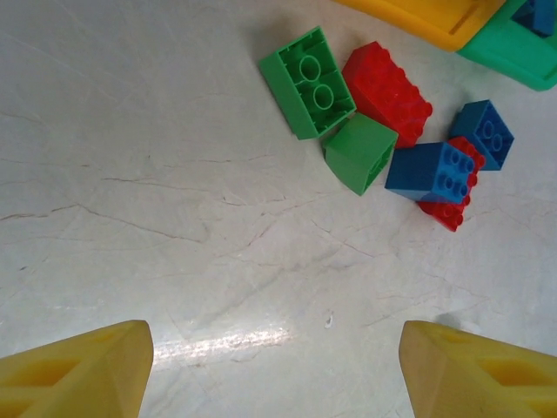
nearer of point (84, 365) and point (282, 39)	Point (84, 365).
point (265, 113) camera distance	19 centimeters.
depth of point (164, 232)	17 centimeters.
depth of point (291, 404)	22 centimeters.
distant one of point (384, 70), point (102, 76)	Point (384, 70).
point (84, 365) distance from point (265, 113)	15 centimeters.
